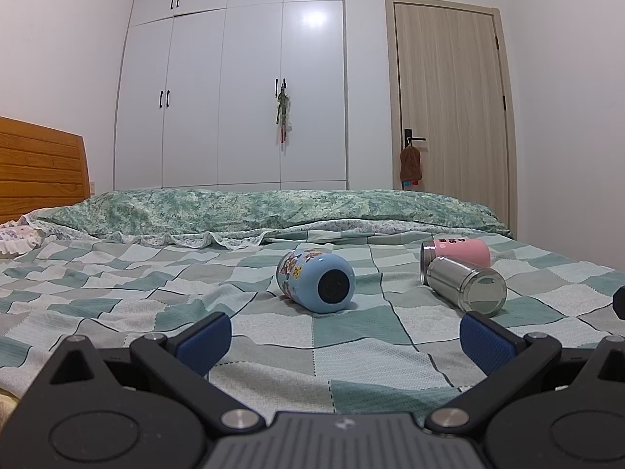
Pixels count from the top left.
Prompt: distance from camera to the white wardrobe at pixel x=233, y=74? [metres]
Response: About 2.233 m.

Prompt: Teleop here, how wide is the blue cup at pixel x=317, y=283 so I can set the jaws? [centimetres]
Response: About 8.1 cm.

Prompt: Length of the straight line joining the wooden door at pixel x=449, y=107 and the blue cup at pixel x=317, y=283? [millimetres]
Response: About 2213 mm.

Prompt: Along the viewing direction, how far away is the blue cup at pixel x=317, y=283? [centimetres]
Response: About 44.6 cm.

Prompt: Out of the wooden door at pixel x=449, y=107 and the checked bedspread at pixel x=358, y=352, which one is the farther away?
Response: The wooden door.

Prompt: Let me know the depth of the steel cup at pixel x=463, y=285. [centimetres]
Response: About 41.0 cm.

